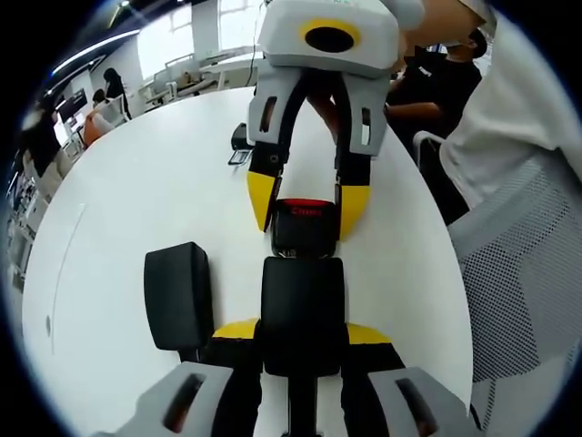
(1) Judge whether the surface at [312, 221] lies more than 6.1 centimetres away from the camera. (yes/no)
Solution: yes
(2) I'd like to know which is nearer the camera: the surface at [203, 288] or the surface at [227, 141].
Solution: the surface at [203, 288]
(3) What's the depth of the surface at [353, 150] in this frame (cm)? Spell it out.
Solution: twelve centimetres
